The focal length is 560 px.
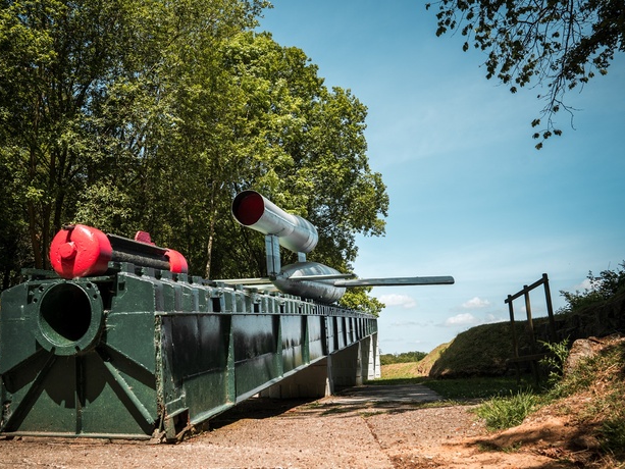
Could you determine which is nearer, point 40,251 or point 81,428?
point 81,428

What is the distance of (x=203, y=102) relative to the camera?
25.8m

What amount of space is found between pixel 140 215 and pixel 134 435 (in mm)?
19709

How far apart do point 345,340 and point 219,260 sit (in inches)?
704

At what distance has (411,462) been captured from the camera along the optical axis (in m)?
6.11

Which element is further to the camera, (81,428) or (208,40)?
(208,40)

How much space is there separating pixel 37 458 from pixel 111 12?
20.8 meters

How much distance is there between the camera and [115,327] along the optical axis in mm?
6857

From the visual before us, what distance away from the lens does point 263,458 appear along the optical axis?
6.22 meters

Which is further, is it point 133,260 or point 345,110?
point 345,110

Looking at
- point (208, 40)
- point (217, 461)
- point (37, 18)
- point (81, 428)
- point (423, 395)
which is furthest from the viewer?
point (208, 40)

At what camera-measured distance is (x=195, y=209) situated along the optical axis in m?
29.6

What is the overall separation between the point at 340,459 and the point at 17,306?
460 cm

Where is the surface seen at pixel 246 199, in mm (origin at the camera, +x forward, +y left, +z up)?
(12256, 1451, 770)

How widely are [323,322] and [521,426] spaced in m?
8.63

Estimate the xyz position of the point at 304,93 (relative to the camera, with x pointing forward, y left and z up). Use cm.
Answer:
(3170, 47, 799)

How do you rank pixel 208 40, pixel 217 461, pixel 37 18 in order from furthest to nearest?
pixel 208 40
pixel 37 18
pixel 217 461

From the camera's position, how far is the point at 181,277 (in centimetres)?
789

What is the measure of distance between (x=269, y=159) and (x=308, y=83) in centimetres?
816

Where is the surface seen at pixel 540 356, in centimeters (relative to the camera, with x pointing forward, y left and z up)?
(1204, -490, -261)

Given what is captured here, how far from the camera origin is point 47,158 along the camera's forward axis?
2663 cm

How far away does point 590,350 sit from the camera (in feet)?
29.9

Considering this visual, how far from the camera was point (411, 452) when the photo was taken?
21.9ft
